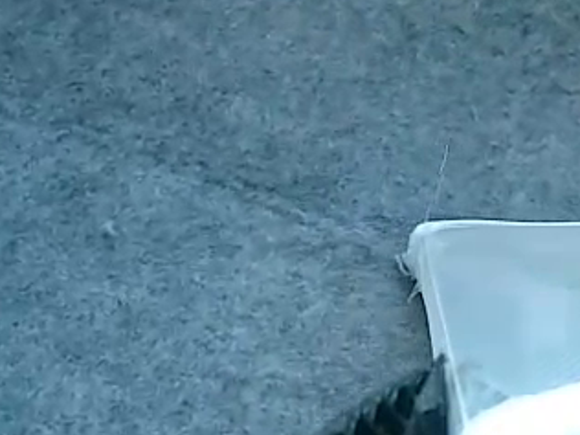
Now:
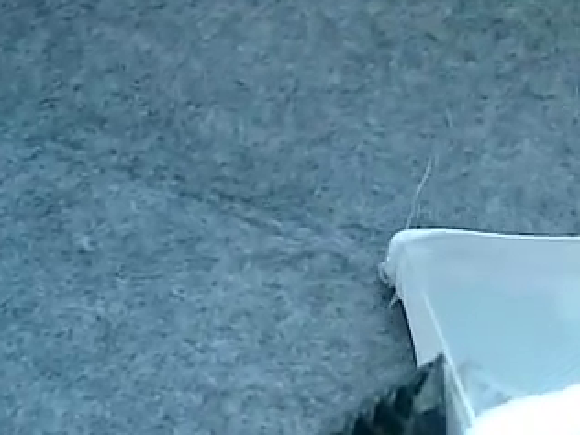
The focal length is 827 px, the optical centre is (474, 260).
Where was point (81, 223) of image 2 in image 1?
[105, 207]
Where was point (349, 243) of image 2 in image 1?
[372, 234]
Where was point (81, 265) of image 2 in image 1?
[105, 249]
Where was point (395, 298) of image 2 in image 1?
[415, 290]
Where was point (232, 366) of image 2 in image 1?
[252, 354]
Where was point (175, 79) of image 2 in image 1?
[202, 66]
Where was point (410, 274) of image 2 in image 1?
[427, 268]
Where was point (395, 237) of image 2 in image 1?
[416, 229]
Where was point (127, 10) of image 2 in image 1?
out of view
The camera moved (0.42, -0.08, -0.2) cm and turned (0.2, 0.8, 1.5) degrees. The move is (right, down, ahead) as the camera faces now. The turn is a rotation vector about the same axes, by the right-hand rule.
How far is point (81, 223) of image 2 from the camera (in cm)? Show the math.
Same point in image 1: (105, 207)
Lens distortion: small
With the camera's turn undone = (105, 207) rotated by (-0.2, -0.8, -1.5) degrees = (90, 219)
Shift in x = 90 − 81 = 9 px, too small to triangulate
Depth ≈ 30.1 cm
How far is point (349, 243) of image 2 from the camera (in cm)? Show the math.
Same point in image 1: (372, 234)
Lens distortion: small
With the camera's turn undone = (372, 234) rotated by (-0.2, -0.8, -1.5) degrees = (360, 240)
Shift in x = 360 − 349 = 11 px
Pixels from centre = 360 − 474 = -114 px
Depth = (focal length × move right − pixels from centre × move ahead) ÷ shift = (827 × 0.42 − (-114) × (-0.2)) ÷ 11 = (347.34 − 22.8) ÷ 11 = 324.54 ÷ 11 = 29.5 cm
